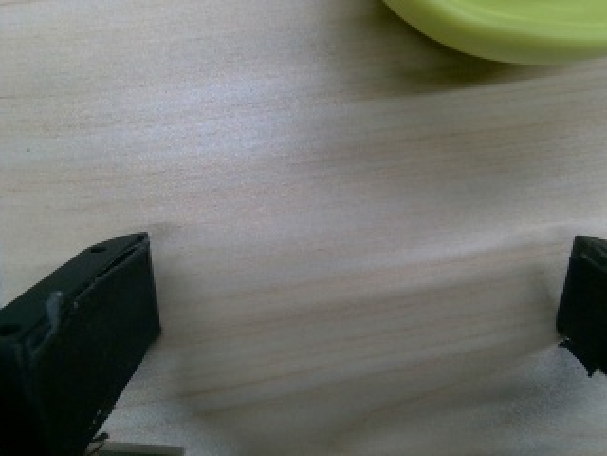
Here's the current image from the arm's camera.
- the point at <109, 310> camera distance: 7.2 centimetres.
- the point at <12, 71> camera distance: 10.9 centimetres.
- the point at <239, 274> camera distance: 10.0 centimetres.
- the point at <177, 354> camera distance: 9.9 centimetres.
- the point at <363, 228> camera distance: 10.0 centimetres.
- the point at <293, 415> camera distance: 9.6 centimetres.
